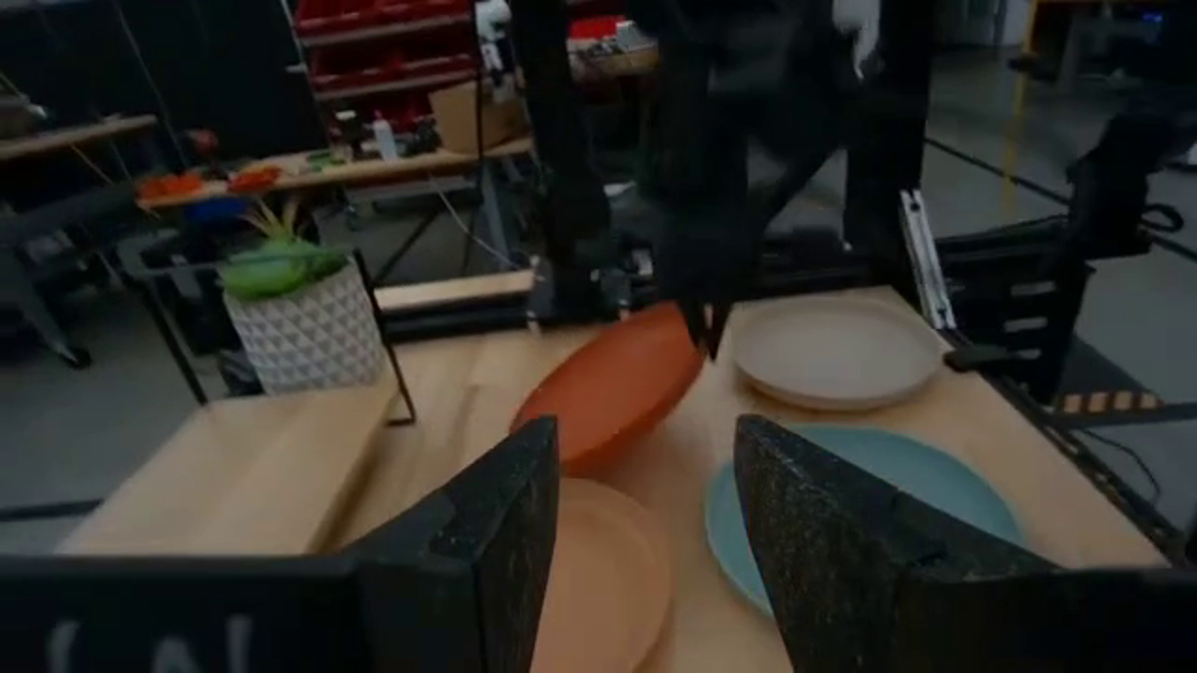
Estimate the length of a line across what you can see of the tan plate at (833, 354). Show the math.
Actual size ≈ 19.1 cm
Opposite edges: (735, 354), (939, 354)
Size in the image = 939 - 735 = 204 px
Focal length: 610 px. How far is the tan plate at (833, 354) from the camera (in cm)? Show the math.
Depth = focal length * actual size / size in the image = 610 * 19.1 / 204 = 57.1 cm
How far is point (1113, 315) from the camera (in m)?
2.432
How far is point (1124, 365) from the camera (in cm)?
213.8
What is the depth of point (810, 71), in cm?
30.9
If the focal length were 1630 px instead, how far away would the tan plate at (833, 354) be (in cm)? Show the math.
Depth = focal length * actual size / size in the image = 1630 * 19.1 / 204 = 152.6 cm
